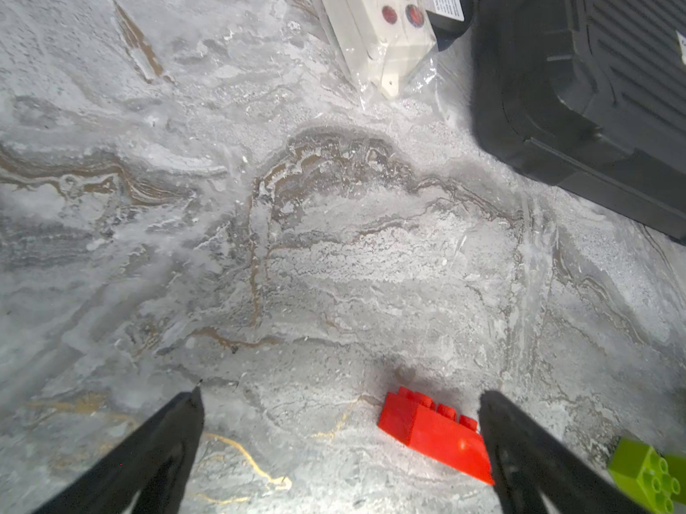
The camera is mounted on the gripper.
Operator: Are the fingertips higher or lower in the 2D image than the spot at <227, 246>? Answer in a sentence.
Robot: The fingertips are lower in the 2D image.
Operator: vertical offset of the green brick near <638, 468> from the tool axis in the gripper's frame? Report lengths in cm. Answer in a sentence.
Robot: On the wrist cam picture, the green brick near <638, 468> is away from where the fingers aim, vertically, by 14.6 centimeters down.
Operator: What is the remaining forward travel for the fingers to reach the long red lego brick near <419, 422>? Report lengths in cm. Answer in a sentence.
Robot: Depth-wise, along the approach, the long red lego brick near <419, 422> lies in front of the fingers by 3.1 centimeters.
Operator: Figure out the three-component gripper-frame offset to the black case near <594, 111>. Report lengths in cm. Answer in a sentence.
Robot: To land the fingertips on the black case near <594, 111>, translate the gripper 16.7 centimeters to the right, 7.3 centimeters up and 14.7 centimeters forward.
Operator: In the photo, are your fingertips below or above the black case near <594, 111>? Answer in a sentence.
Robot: The fingertips appear below the black case near <594, 111> in the photo.
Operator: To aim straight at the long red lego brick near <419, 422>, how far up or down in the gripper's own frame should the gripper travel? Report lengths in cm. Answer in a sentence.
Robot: Aligning the fingers with the long red lego brick near <419, 422>, as seen in the wrist camera, takes a vertical move of 5.4 centimeters down.
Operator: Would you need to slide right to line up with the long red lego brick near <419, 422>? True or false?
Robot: True.
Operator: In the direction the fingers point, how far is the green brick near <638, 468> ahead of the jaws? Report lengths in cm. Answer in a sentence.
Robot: The along-axis distance from the fingertips to the green brick near <638, 468> works out to 5.9 centimeters.
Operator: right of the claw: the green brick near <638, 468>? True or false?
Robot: True.
